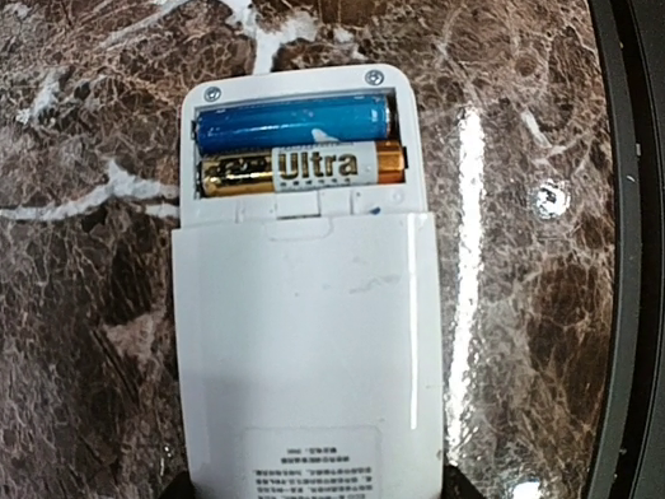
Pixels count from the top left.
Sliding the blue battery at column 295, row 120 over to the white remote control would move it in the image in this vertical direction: down.
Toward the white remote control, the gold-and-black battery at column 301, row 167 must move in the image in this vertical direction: down.
